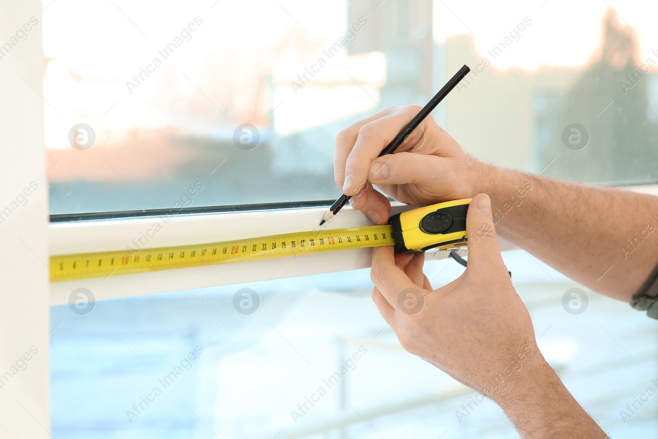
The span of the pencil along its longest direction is 0.191 m.
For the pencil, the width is 0.007 m.
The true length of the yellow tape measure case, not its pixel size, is 0.066 m.
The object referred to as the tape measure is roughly 0.361 m long.
